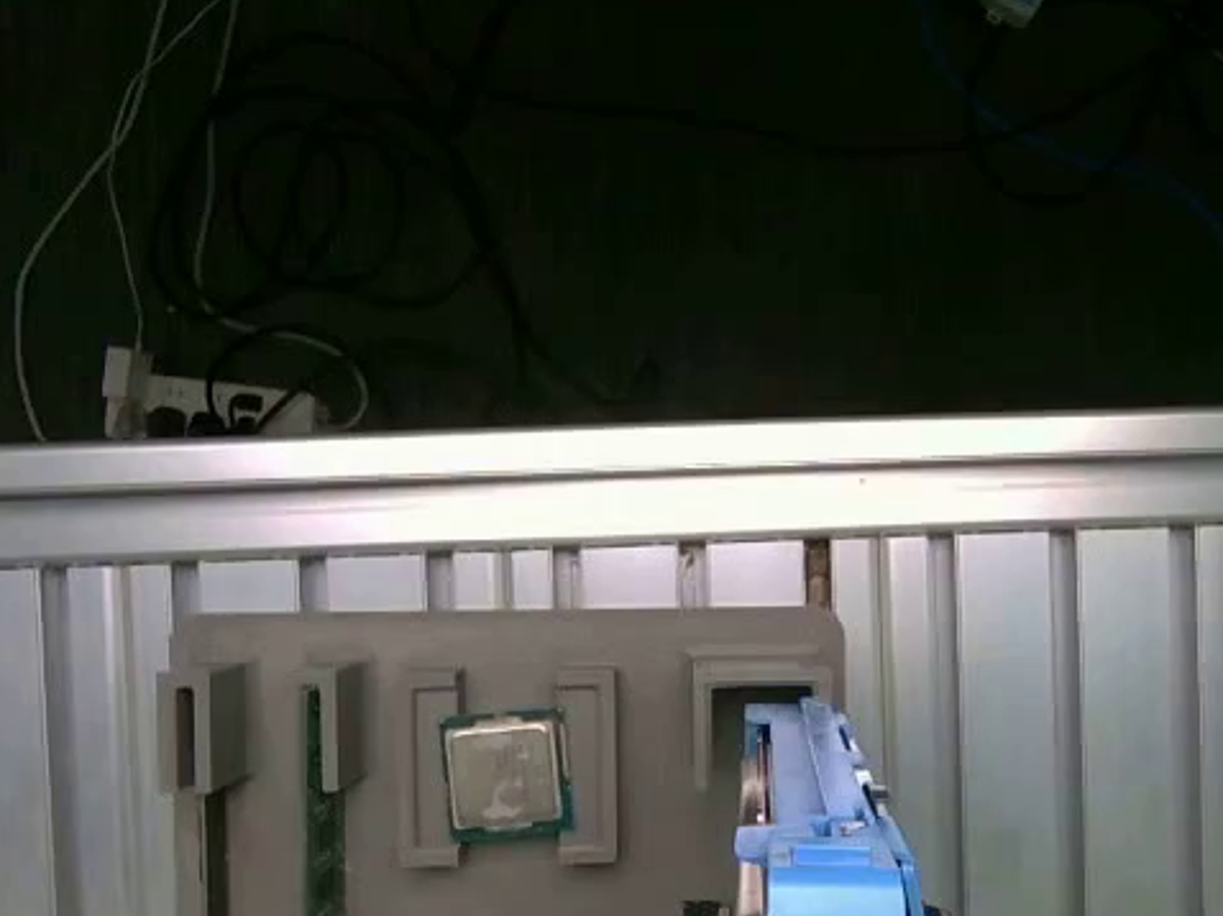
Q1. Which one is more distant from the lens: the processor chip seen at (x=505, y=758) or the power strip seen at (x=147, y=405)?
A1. power strip

